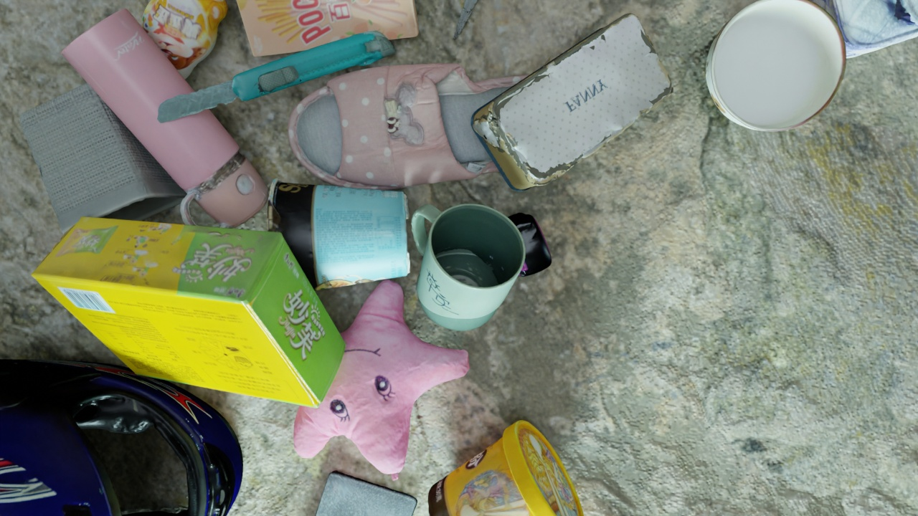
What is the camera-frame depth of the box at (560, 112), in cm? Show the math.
Edges: (491, 159), (655, 50)
Actual span across the view ≈ 17.2 cm
Span in the image = sqrt((655 - 491)^2 + (159 - 50)^2) = 197 px
Focal length ≈ 660 px
Depth = focal length * actual span / span in the image = 660 * 17.2 / 197 = 57.6 cm
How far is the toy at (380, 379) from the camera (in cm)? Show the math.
Edges: (402, 289), (295, 452)
Actual span across the view ≈ 18.7 cm
Span in the image = sqrt((402 - 295)^2 + (452 - 289)^2) = 195 px
Depth = focal length * actual span / span in the image = 660 * 18.7 / 195 = 63.3 cm
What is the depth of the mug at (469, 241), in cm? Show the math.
Edges: (468, 204), (468, 330)
Actual span across the view ≈ 11.4 cm
Span in the image = 330 - 204 = 126 px
Depth = focal length * actual span / span in the image = 660 * 11.4 / 126 = 59.7 cm
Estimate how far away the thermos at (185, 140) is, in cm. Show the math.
Edges: (95, 24), (242, 224)
Actual span across the view ≈ 21.9 cm
Span in the image = sqrt((242 - 95)^2 + (224 - 24)^2) = 248 px
Depth = focal length * actual span / span in the image = 660 * 21.9 / 248 = 58.3 cm
